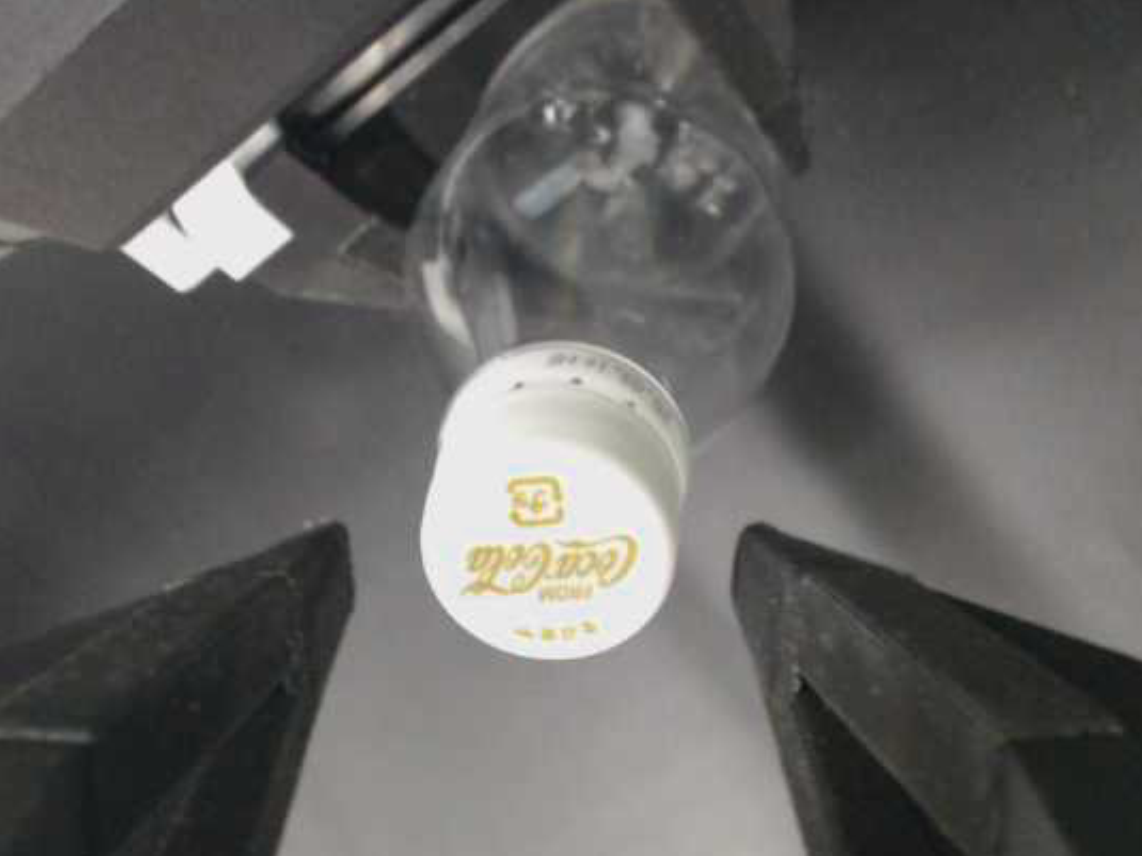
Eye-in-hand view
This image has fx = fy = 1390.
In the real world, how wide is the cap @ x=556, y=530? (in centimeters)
3.0 centimeters
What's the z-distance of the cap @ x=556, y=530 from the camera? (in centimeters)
16.4 centimeters
